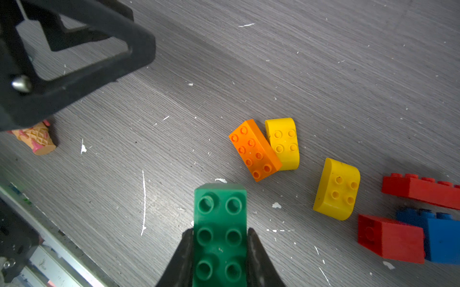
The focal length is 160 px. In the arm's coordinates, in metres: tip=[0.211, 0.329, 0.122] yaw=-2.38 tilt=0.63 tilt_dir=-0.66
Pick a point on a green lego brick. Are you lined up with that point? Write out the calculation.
Green lego brick: at (219, 214)
Spot straight below the gripper: (222, 236)
Gap right in the image ~ -0.001 m
Gap up in the image ~ 0.013 m
Image right, in the arm's axes = (cos(yaw), sin(yaw)) = (cos(-2.38), sin(-2.38)) = (-0.724, -0.690)
Image up, in the arm's axes = (-sin(yaw), cos(yaw)) = (0.690, -0.724)
Move = gap right * image right + gap up * image up = -0.001 * (-0.724, -0.690) + 0.013 * (0.690, -0.724) = (0.010, -0.009) m
New position = tip + move = (0.211, 0.329) + (0.010, -0.009) = (0.221, 0.320) m
Distance to move = sqrt(0.010**2 + (-0.009)**2) = 0.013 m
Lined up (within 0.02 m)? 0.013 < 0.02, so yes
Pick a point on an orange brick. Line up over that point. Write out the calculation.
Orange brick: at (261, 159)
Spot straight below the gripper: (222, 236)
Gap right in the image ~ 0.034 m
Gap up in the image ~ 0.049 m
Image right, in the arm's axes = (cos(yaw), sin(yaw)) = (cos(-2.38), sin(-2.38)) = (-0.724, -0.690)
Image up, in the arm's axes = (-sin(yaw), cos(yaw)) = (0.690, -0.724)
Move = gap right * image right + gap up * image up = 0.034 * (-0.724, -0.690) + 0.049 * (0.690, -0.724) = (0.009, -0.059) m
New position = tip + move = (0.211, 0.329) + (0.009, -0.059) = (0.220, 0.270) m
Distance to move = sqrt(0.009**2 + (-0.059)**2) = 0.060 m
Already lined up (within 0.02 m)? 0.060 >= 0.02, so no
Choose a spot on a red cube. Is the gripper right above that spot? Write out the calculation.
Red cube: at (392, 238)
Spot straight below the gripper: (222, 236)
Gap right in the image ~ 0.158 m
Gap up in the image ~ -0.024 m
Image right, in the arm's axes = (cos(yaw), sin(yaw)) = (cos(-2.38), sin(-2.38)) = (-0.724, -0.690)
Image up, in the arm's axes = (-sin(yaw), cos(yaw)) = (0.690, -0.724)
Move = gap right * image right + gap up * image up = 0.158 * (-0.724, -0.690) + (-0.024) * (0.690, -0.724) = (-0.131, -0.092) m
New position = tip + move = (0.211, 0.329) + (-0.131, -0.092) = (0.080, 0.237) m
Distance to move = sqrt((-0.131)**2 + (-0.092)**2) = 0.160 m
Lined up (within 0.02 m)? 0.160 >= 0.02, so no
